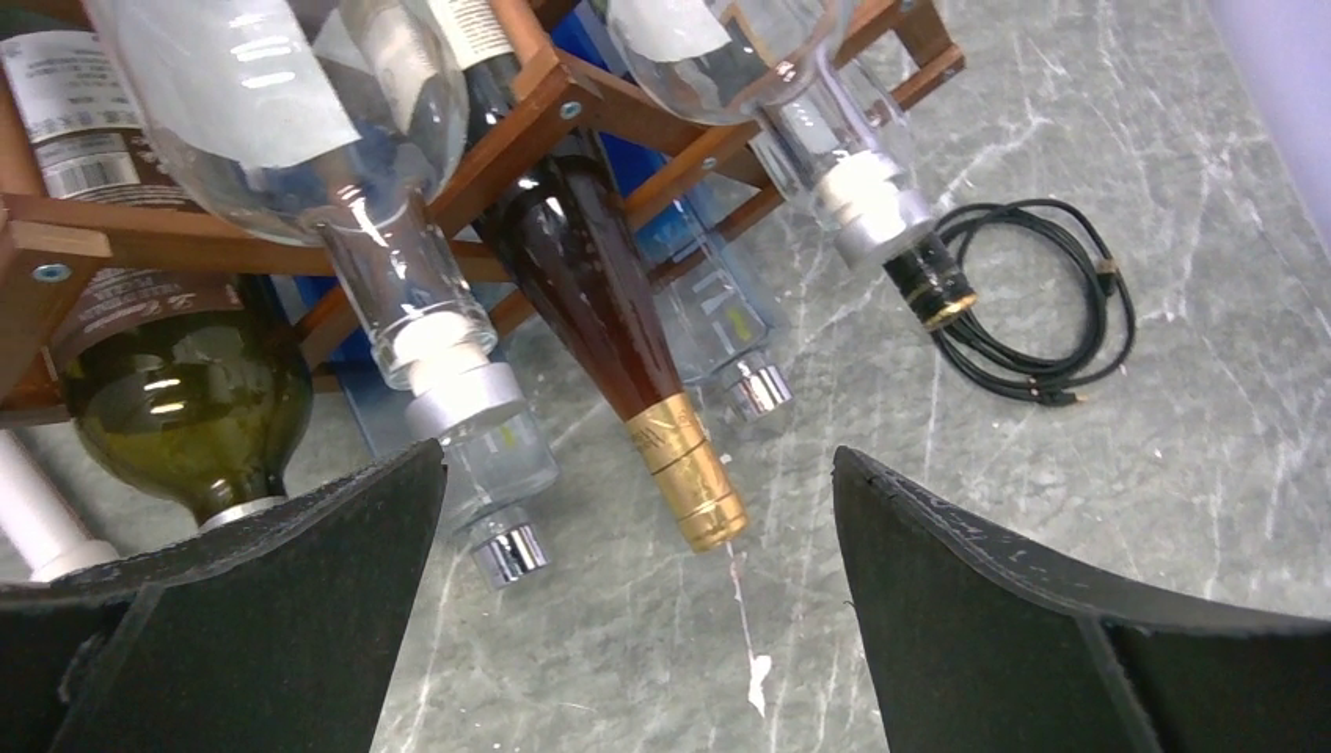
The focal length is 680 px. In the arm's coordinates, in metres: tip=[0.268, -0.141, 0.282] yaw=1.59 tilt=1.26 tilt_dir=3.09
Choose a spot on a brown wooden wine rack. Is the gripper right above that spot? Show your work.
Brown wooden wine rack: at (85, 236)
Where the gripper would land: (555, 572)
Error right in the picture: about -0.147 m
Error up in the picture: about 0.064 m
Picture right, in the arm's axes = (cos(yaw), sin(yaw)) = (cos(1.59), sin(1.59)) = (-0.019, 1.000)
Picture up, in the arm's axes = (-sin(yaw), cos(yaw)) = (-1.000, -0.019)
Move = error right * picture right + error up * picture up = -0.147 * (-0.019, 1.000) + 0.064 * (-1.000, -0.019) = (-0.061, -0.148) m
Target = tip + move = (0.268, -0.141) + (-0.061, -0.148) = (0.207, -0.289) m
Length of the move = sqrt((-0.061)^2 + (-0.148)^2) = 0.160 m
Lined up (within 0.02 m)? 0.160 >= 0.02, so no
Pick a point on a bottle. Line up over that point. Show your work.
Bottle: at (551, 228)
Where the gripper would land: (555, 572)
Error right in the picture: about -0.021 m
Error up in the picture: about 0.126 m
Picture right, in the arm's axes = (cos(yaw), sin(yaw)) = (cos(1.59), sin(1.59)) = (-0.019, 1.000)
Picture up, in the arm's axes = (-sin(yaw), cos(yaw)) = (-1.000, -0.019)
Move = error right * picture right + error up * picture up = -0.021 * (-0.019, 1.000) + 0.126 * (-1.000, -0.019) = (-0.126, -0.023) m
Target = tip + move = (0.268, -0.141) + (-0.126, -0.023) = (0.142, -0.164) m
Length of the move = sqrt((-0.126)^2 + (-0.023)^2) = 0.128 m
Lined up before moving (within 0.02 m)? 0.128 >= 0.02, so no
